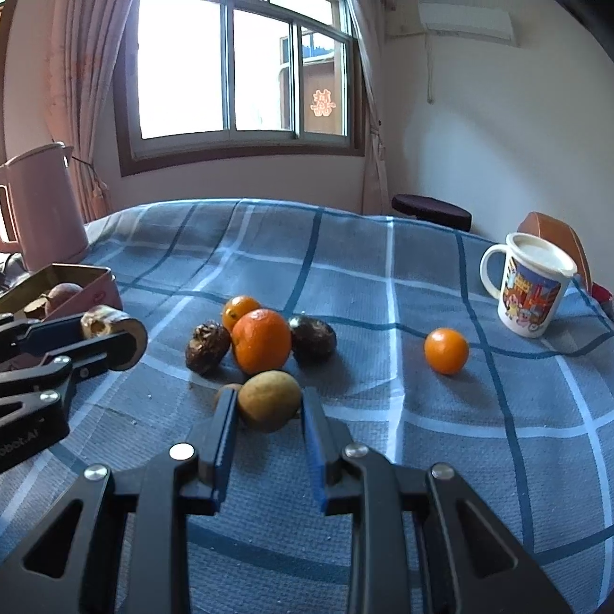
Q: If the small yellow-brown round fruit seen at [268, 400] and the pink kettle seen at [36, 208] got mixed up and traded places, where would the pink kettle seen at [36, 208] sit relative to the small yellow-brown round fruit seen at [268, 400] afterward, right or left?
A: right
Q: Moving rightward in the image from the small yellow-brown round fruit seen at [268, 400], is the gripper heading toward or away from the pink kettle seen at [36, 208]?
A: away from
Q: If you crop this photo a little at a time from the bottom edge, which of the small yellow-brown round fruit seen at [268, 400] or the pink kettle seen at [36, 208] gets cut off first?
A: the small yellow-brown round fruit
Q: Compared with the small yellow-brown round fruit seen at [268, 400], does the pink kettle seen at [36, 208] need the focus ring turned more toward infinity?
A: yes
